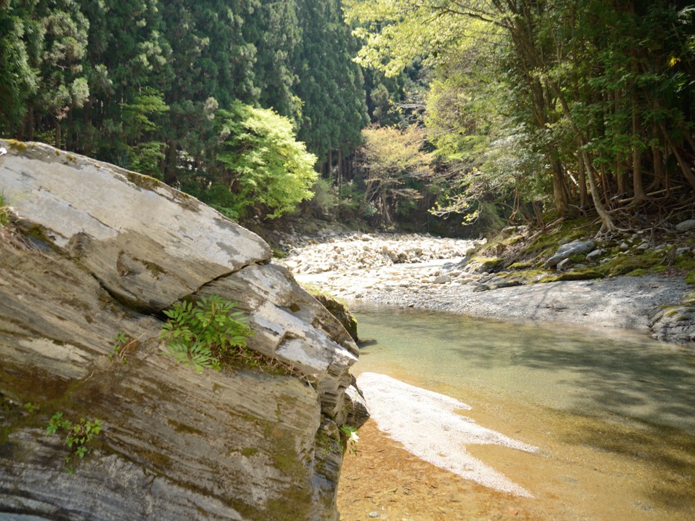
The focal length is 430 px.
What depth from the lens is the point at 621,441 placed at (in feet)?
10.5

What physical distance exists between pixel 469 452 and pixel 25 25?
617 inches

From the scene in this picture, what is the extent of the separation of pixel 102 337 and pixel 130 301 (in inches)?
8.5

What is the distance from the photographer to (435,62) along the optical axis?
13.7m

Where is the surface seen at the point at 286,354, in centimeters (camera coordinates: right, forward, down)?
(-33, 231, 51)

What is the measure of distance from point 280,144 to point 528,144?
1368cm

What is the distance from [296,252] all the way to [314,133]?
38.7 feet

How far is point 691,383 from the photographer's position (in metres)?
4.30

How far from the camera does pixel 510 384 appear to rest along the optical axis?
453 centimetres

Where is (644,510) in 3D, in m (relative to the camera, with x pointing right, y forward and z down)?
(1.61, 2.34, 1.36)

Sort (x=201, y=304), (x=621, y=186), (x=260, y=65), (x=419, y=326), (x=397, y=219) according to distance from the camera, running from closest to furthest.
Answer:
(x=201, y=304) < (x=419, y=326) < (x=621, y=186) < (x=260, y=65) < (x=397, y=219)

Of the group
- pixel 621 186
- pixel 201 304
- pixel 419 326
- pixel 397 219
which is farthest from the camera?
pixel 397 219

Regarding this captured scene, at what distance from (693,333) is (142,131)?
2154 cm

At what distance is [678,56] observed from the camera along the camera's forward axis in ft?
28.4

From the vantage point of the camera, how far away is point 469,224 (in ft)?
109

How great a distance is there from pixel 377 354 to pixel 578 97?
8.92 meters

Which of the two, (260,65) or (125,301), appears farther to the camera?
(260,65)

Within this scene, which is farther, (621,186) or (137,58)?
(137,58)

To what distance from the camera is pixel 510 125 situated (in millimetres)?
12470

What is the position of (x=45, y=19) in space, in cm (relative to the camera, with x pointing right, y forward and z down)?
(-967, 1341, -770)

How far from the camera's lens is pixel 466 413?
376 cm

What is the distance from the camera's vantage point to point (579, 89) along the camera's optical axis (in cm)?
1101

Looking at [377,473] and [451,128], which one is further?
[451,128]
